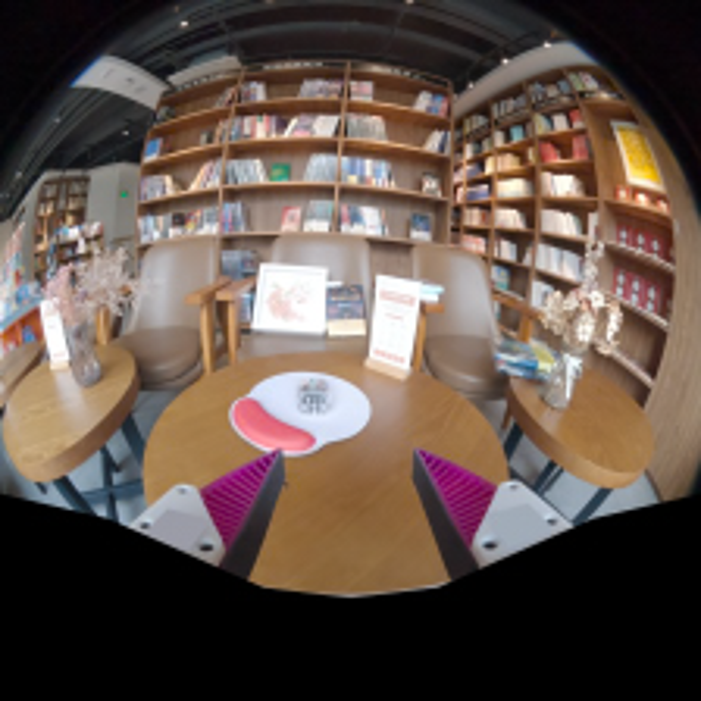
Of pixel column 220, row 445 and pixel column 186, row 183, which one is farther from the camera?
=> pixel column 186, row 183
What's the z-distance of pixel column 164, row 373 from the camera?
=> about 29.8 in
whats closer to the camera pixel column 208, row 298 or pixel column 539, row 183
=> pixel column 208, row 298
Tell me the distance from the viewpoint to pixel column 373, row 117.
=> about 58.6 in
